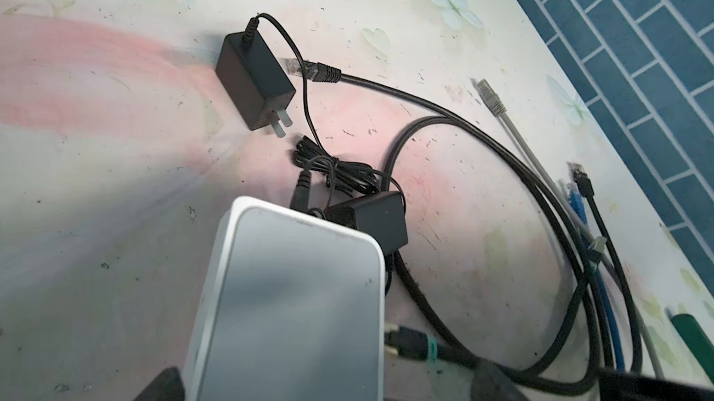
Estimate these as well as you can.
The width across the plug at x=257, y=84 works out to 4.1 cm.
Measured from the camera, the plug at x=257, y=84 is 21.9 cm away.
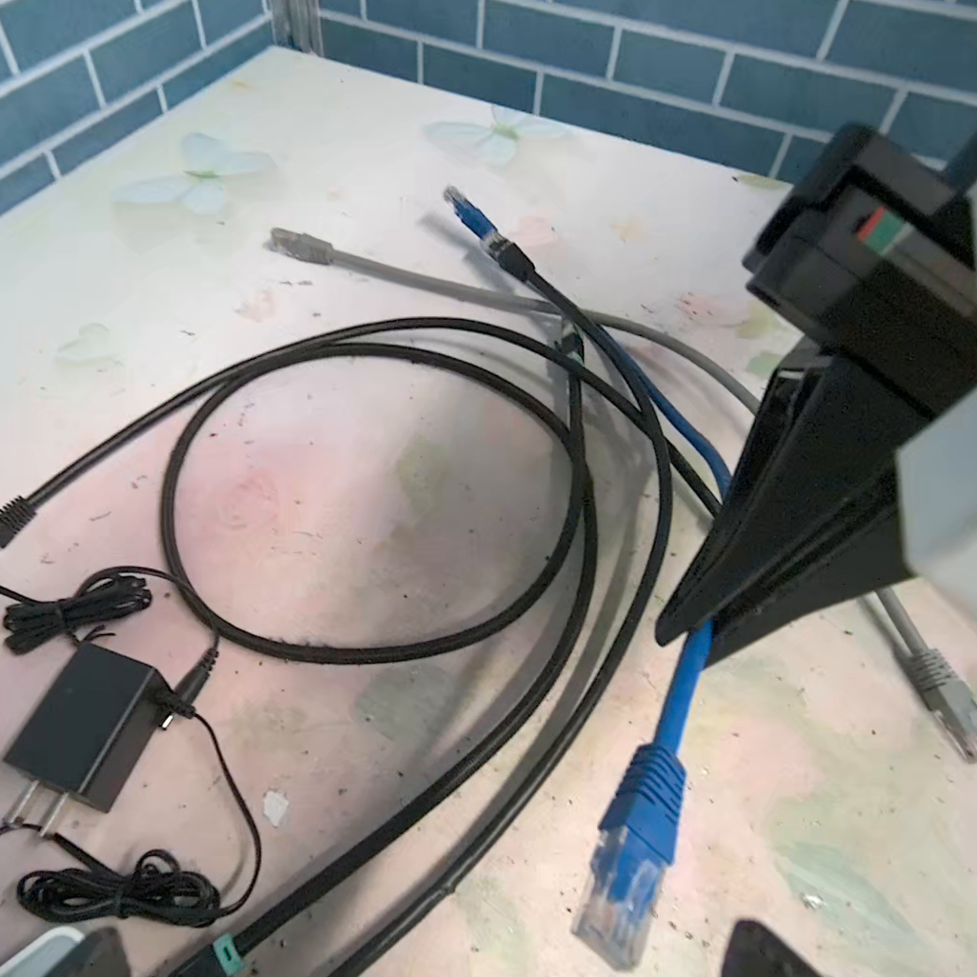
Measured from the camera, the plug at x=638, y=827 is 12.8 cm away.
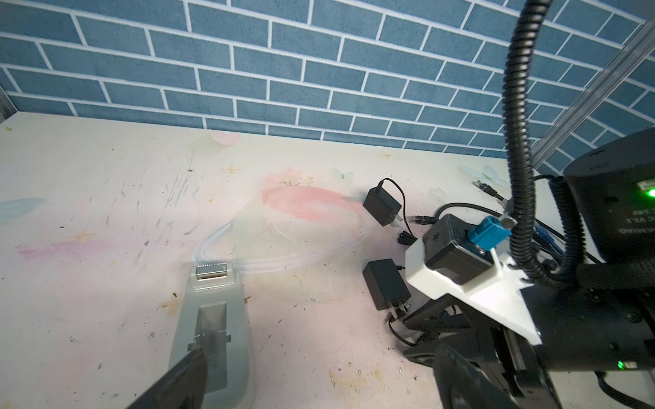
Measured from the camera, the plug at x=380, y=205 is 35.3 cm away.
